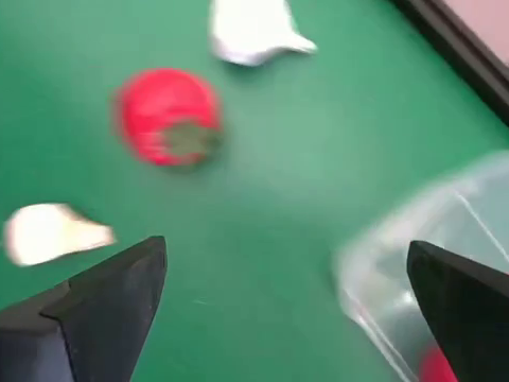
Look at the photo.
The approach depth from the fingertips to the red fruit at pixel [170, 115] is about 12.2 cm.
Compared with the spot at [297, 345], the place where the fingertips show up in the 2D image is higher.
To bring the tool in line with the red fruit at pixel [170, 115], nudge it left.
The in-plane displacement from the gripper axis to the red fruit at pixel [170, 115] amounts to 6.6 cm left and 2.6 cm up.
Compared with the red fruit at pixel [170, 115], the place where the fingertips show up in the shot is lower.
